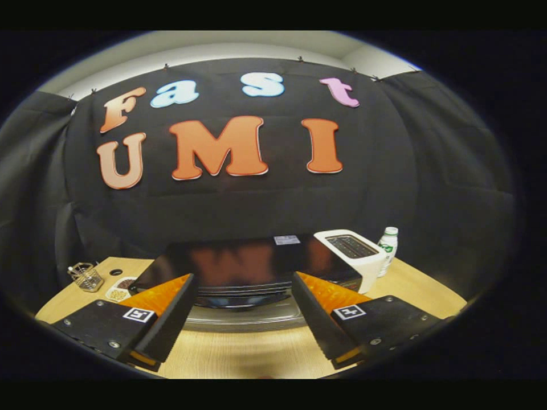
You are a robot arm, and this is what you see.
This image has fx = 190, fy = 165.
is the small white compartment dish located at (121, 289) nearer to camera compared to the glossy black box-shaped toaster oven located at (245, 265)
No.
